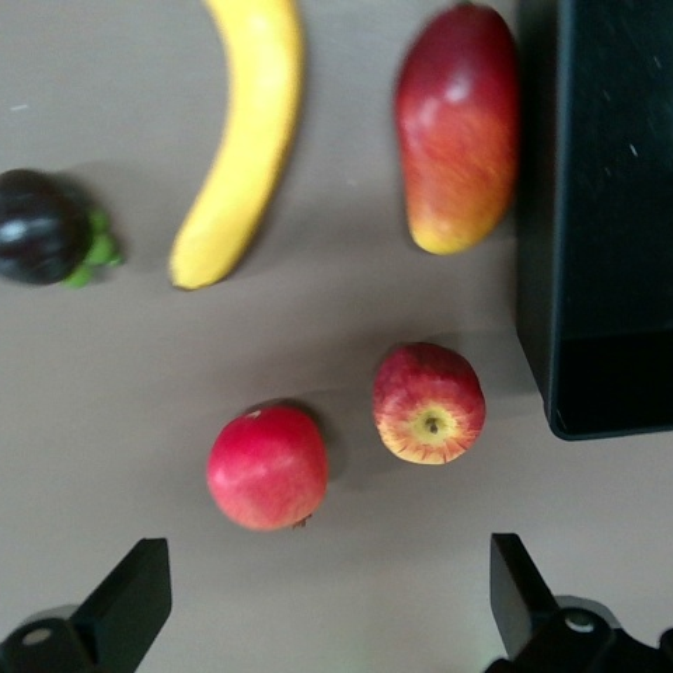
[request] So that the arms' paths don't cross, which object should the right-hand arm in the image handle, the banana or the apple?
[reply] the apple
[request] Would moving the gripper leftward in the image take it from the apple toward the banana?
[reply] yes
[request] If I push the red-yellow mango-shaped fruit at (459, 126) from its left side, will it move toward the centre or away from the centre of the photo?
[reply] away from the centre
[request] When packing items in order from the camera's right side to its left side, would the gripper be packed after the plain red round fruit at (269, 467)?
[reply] no
